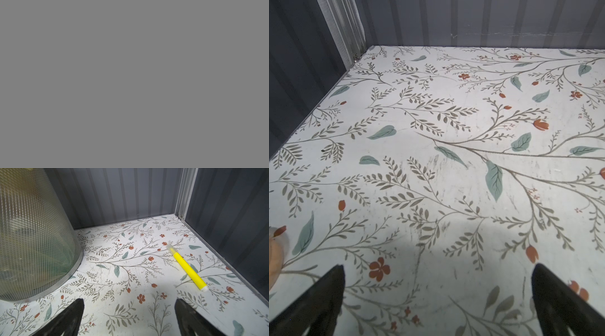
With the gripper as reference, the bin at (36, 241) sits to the left.
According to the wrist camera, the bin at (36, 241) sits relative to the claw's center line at 2 cm up.
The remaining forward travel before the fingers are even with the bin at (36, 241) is 11 cm.
